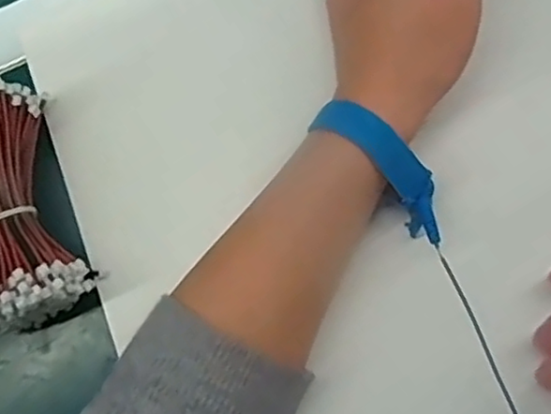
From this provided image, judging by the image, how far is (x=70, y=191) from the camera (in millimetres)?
363

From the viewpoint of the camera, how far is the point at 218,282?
1.028 ft

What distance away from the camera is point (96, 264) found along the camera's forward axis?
0.351 meters

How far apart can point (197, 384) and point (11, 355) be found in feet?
0.420

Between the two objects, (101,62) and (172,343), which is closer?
(172,343)

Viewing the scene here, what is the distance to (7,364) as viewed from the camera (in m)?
0.348

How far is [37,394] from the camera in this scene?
0.342 m

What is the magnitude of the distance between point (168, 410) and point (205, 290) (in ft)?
0.193

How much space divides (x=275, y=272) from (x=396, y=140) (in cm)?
8.6

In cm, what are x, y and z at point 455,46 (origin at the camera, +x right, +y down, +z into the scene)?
(8.3, -7.4, 29.5)

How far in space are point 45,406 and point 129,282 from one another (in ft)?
0.234

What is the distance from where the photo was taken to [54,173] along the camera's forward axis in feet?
1.184

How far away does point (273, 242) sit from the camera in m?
0.321

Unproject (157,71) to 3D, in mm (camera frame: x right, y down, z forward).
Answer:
(-73, -85, 404)

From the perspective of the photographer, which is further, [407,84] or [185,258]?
[185,258]

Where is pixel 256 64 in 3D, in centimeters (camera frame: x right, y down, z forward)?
(-1.3, -9.6, 43.1)

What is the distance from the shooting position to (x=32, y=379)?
13.52 inches

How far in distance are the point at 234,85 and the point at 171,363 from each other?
209 millimetres

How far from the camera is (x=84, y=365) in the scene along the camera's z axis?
343 millimetres

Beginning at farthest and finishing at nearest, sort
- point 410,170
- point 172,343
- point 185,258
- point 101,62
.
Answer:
point 101,62 > point 185,258 > point 410,170 > point 172,343

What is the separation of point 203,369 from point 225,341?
0.014m

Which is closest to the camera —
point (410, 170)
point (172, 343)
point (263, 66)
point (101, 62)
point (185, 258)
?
point (172, 343)
